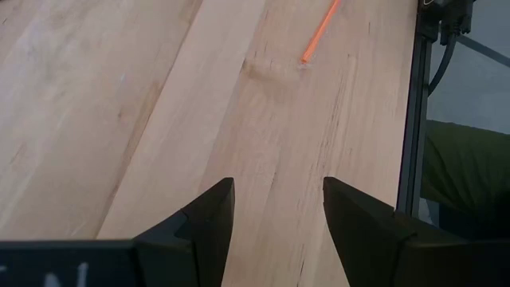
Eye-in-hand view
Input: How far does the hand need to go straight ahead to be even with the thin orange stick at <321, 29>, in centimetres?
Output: That'd be 15.3 centimetres.
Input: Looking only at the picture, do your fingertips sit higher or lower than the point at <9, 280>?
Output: In the picture, the fingertips appear higher than the point at <9, 280>.
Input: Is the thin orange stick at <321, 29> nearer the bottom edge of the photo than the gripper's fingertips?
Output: No.
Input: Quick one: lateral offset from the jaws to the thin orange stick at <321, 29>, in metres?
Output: My estimate is 0.046 metres to the right.
